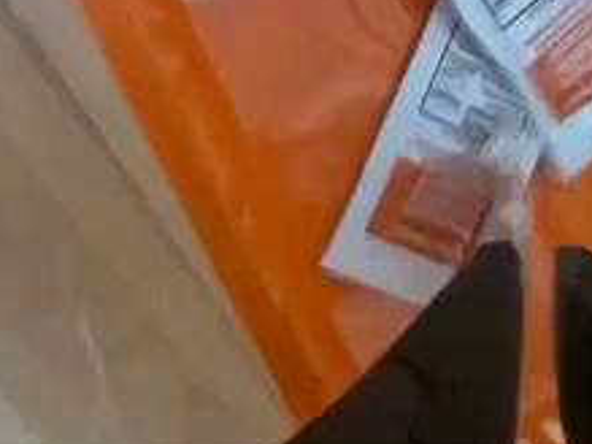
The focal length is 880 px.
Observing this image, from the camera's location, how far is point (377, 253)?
0.158m

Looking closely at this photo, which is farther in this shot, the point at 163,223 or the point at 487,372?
the point at 163,223

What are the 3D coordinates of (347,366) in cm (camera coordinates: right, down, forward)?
(1.0, 2.6, 16.3)

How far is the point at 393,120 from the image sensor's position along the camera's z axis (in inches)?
6.09

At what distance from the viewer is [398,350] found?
0.077 meters

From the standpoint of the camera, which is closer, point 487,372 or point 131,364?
point 487,372

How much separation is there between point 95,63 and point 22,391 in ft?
0.176

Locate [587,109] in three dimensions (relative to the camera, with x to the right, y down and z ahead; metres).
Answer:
(0.055, -0.021, 0.160)

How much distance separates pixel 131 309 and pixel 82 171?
0.96 inches

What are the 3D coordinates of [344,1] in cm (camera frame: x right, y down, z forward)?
(0.9, -3.9, 15.2)

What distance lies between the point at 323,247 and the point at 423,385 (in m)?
0.089

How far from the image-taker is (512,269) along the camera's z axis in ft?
0.317

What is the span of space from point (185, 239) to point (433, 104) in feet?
0.160

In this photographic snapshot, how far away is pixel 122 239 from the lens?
0.504 feet

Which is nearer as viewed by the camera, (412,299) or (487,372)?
(487,372)

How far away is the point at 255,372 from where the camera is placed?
0.161 m

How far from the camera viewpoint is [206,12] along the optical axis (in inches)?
5.80

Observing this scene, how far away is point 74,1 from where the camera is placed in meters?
0.145

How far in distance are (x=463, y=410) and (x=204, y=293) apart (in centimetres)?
9.6

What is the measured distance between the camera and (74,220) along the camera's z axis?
5.96 inches

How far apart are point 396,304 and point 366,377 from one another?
90 millimetres
